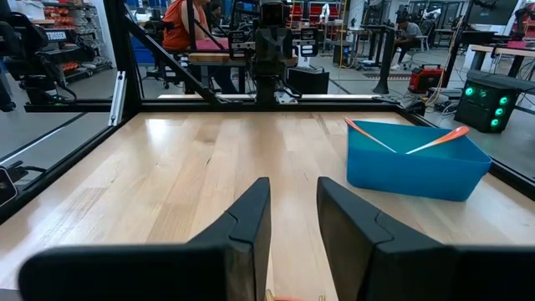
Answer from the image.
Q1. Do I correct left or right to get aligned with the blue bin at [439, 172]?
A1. right

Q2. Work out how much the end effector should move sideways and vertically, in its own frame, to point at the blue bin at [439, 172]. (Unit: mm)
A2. 225 right, 103 down

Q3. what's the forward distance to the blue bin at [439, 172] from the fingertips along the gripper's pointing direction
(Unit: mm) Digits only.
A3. 242

